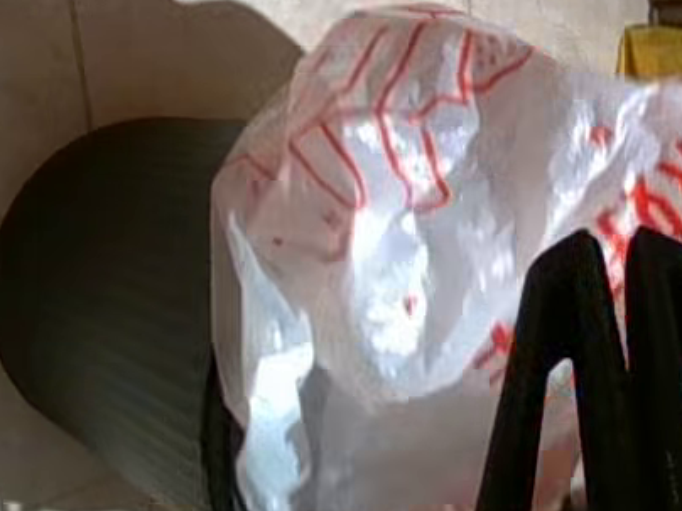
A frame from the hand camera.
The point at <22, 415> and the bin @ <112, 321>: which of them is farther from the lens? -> point at <22, 415>
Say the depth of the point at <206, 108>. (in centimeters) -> 69.5
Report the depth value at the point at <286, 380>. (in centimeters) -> 39.7
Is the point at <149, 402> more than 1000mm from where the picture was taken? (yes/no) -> No
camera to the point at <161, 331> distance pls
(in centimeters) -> 46.3
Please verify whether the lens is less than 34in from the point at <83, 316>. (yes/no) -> Yes
